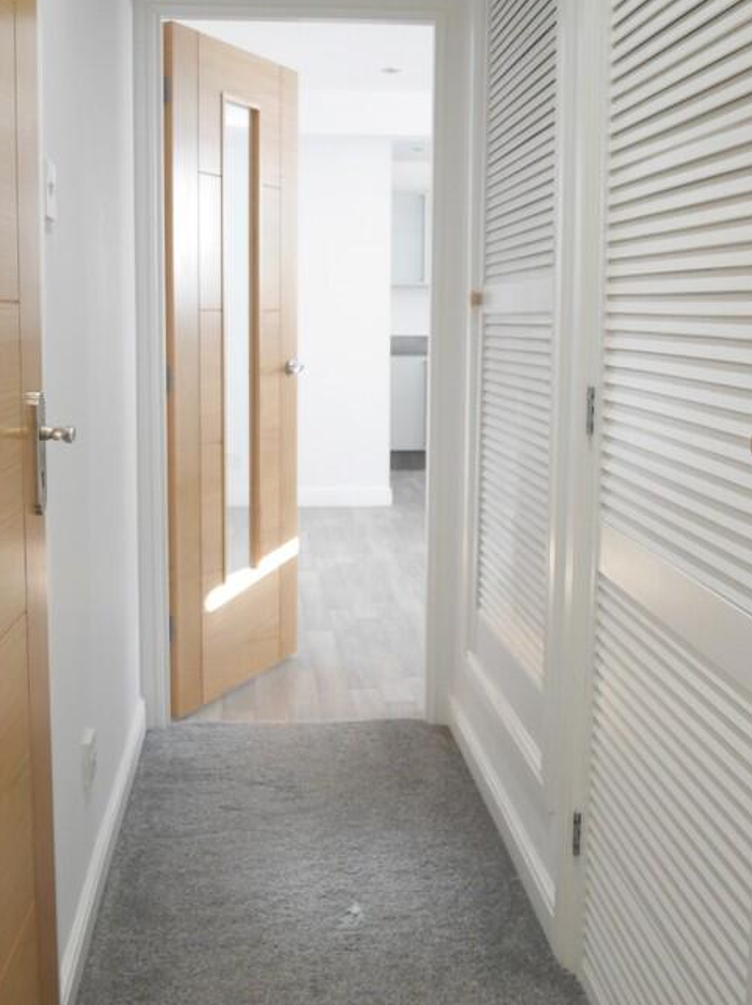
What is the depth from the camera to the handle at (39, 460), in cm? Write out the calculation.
Edge pixels: (35, 391), (43, 515)
True size across the view ≈ 15.8 cm
Size in the image = sqrt((43 - 35)^2 + (515 - 391)^2) = 124 px
Focal length ≈ 1110 px
Depth = focal length * true size / size in the image = 1110 * 15.8 / 124 = 141.4 cm
